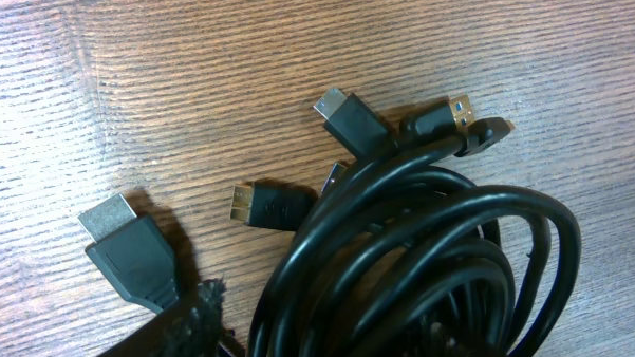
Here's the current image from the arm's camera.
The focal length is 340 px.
**How far are the spot at <484, 87> and the spot at <341, 51> from each other in millimeters? Roughly is fine. Just the number.**
59

**How far are the spot at <325, 88> and the spot at <543, 85> from each other in millimeters? Roughly is fine. Just the number.**
92

**How far are the spot at <328, 303> and the spot at <608, 128> from each other in millimeters? Roughly is fine. Just the number.**
147

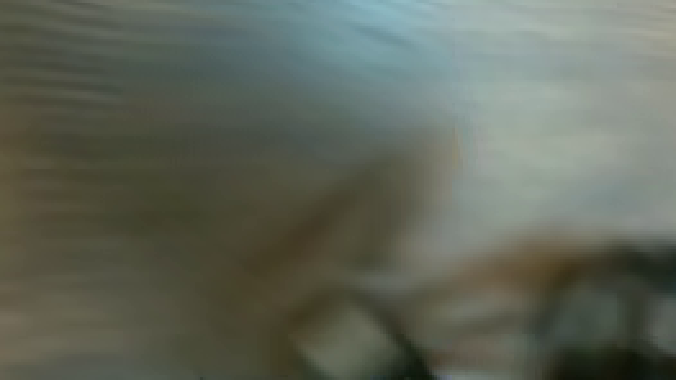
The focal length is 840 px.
**How far are the spot at <371, 337> and the spot at <109, 139> from each other in millimeters? Roughly is fine. Just the number.**
72

**How far are the spot at <597, 317> and the spot at <466, 60> from each other in millimeters? Roughly is fine. Just the number.**
93

**How far are the spot at <430, 368> and the spot at <44, 83> from each other in millimeters? Roughly is fine. Just the number.**
106

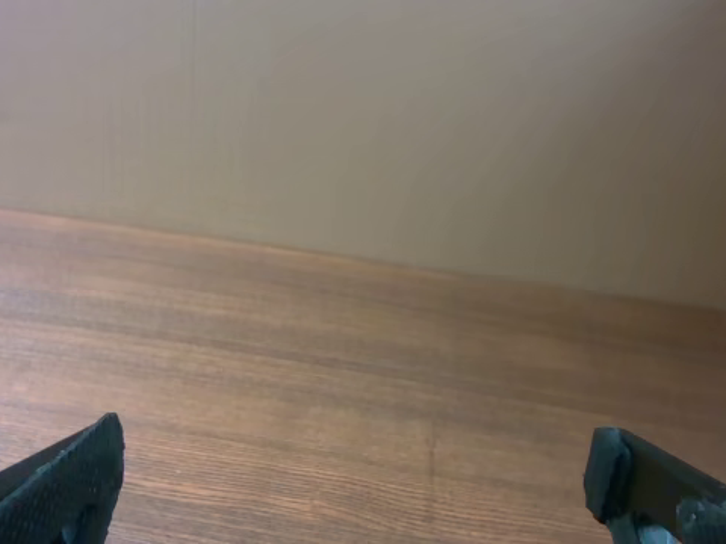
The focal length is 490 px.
**How far are the spot at <400, 445> and the spot at <280, 503> from each other in millimeters? Roughly is fine. Just the number.**
96

**How far are the spot at <247, 410> and the spot at <182, 312> from each other in millimeters? Roughly is fine. Just the number.**
152

**How far are the spot at <76, 173> and the spot at <279, 41> from each other in millimeters? Roughly is fine. Just the number.**
302

